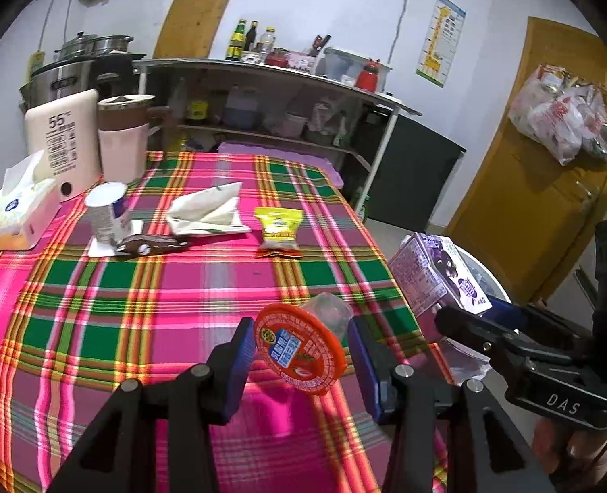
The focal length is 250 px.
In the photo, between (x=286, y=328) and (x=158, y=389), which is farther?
(x=286, y=328)

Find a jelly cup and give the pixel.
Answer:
[300,350]

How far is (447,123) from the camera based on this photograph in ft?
4.282

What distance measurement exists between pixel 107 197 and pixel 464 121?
72.13 inches

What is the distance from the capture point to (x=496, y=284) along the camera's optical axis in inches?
13.74

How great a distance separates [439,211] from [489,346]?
169.0cm

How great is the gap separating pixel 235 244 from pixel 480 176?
169.4 centimetres

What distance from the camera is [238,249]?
0.263 m

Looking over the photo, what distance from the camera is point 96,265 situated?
186 mm

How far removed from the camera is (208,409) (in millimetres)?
59

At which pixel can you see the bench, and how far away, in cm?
[143, 304], 17.6 cm

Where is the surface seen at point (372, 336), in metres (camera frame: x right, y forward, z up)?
(0.029, 0.098, -0.038)

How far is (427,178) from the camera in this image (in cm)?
135.9

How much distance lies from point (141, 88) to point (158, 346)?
948 millimetres

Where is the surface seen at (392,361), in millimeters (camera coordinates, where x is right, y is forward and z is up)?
(33, 81, -42)

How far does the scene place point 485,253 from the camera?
124.2 centimetres

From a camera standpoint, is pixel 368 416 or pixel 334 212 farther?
pixel 334 212

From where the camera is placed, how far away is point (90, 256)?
0.624 ft

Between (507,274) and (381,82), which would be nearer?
(381,82)
